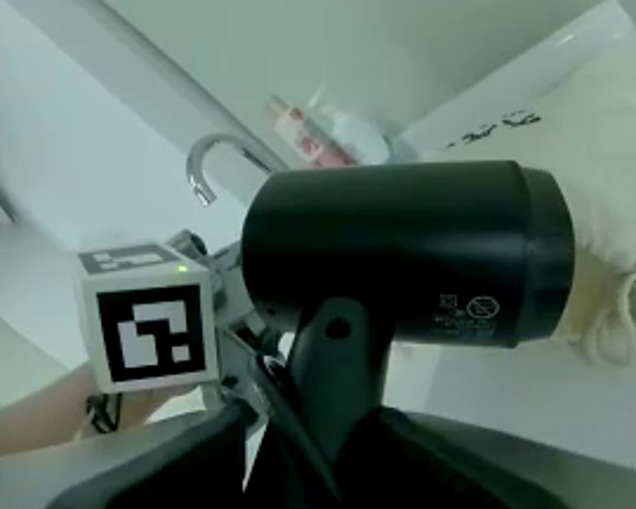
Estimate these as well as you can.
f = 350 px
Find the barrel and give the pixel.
411,250
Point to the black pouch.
I can't see the black pouch here.
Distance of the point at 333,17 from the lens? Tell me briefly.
Somewhere near 540mm.
